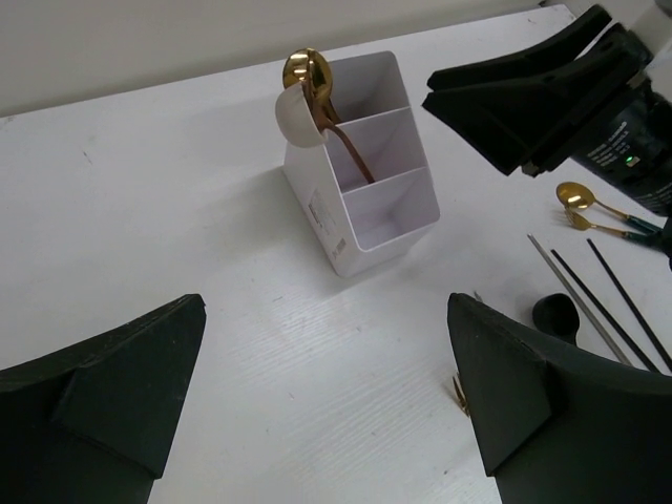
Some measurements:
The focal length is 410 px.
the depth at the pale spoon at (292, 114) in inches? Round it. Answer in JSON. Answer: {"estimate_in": 12}
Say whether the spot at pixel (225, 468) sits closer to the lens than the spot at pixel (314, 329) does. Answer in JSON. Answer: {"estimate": true}
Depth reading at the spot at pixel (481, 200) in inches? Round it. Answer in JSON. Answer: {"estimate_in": 19}
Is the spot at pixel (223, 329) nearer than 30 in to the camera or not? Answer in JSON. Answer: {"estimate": true}
